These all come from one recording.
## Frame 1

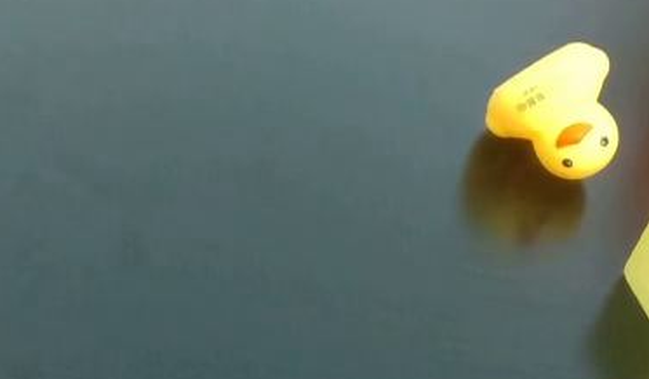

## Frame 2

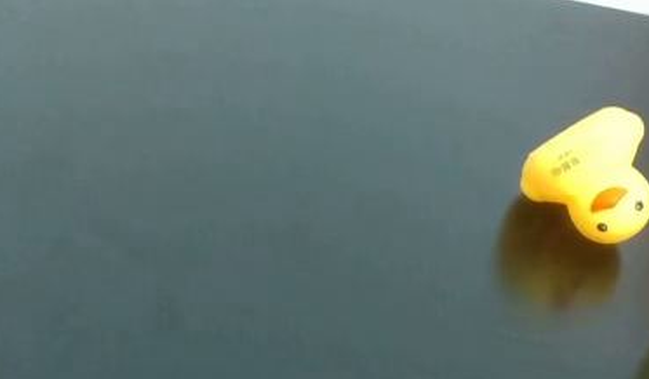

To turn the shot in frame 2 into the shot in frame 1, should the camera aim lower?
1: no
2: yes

2

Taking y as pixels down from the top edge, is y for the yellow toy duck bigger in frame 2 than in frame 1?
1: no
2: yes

2

